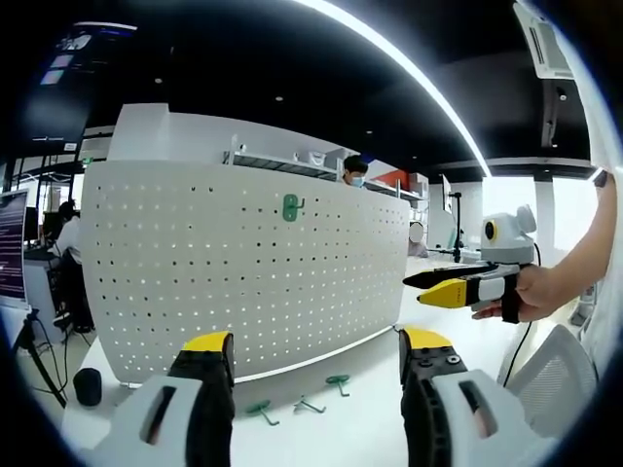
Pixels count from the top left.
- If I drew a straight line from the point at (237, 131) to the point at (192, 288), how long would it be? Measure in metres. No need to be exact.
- Around 2.89 metres, point to point.
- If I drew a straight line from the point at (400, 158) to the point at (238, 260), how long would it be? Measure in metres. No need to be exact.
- Around 4.43 metres, point to point.
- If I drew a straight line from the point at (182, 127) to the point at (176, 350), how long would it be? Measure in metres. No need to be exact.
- Around 2.90 metres, point to point.
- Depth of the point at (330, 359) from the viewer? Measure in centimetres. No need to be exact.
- About 39 centimetres from the camera.
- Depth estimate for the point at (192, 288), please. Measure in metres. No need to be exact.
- That's 0.25 metres.
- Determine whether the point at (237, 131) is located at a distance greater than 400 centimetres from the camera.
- No
